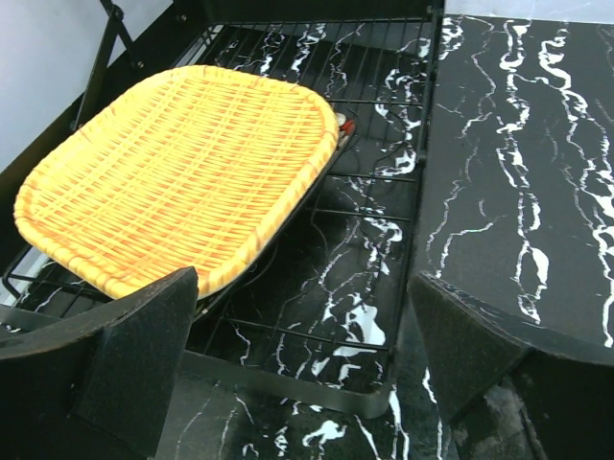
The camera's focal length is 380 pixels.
Estimate how far the orange woven tray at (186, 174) sits to the left or right of the gripper tips.
a) left: 8.6 cm
b) right: 8.6 cm
a) left: 8.6 cm
tcp to the orange woven tray along the approach axis, how far
a) 8.7 cm
b) 12.2 cm
b) 12.2 cm
